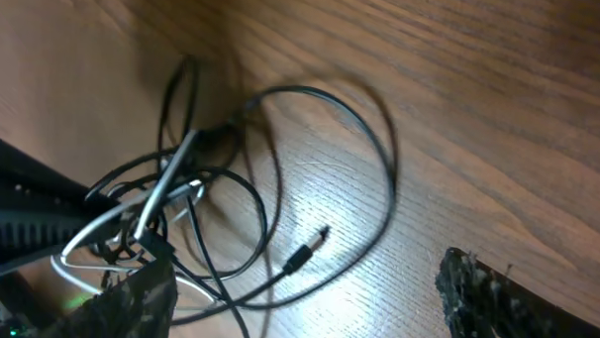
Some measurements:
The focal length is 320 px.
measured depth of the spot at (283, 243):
10 inches
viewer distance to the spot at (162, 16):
10 inches
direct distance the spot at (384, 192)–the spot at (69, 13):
14 inches
